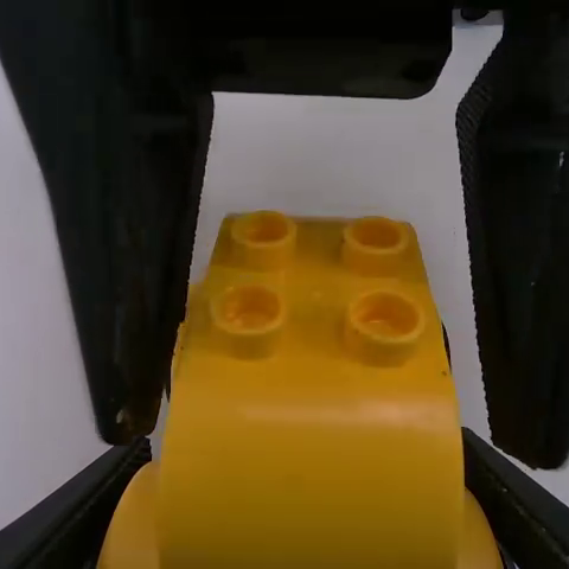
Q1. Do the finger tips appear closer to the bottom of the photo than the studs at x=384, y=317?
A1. Yes

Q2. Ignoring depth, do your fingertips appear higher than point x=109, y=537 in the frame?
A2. Yes

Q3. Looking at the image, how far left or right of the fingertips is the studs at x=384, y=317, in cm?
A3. Right by 1.1 centimeters

